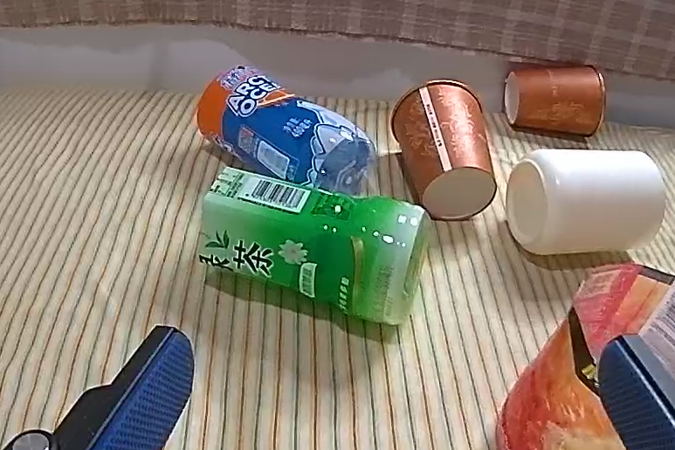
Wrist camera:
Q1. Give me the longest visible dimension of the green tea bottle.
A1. 4.7in.

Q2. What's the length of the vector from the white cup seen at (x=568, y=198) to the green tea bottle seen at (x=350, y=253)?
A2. 5.7in.

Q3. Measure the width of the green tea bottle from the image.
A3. 2.1in.

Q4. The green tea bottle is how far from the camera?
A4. 10.4in.

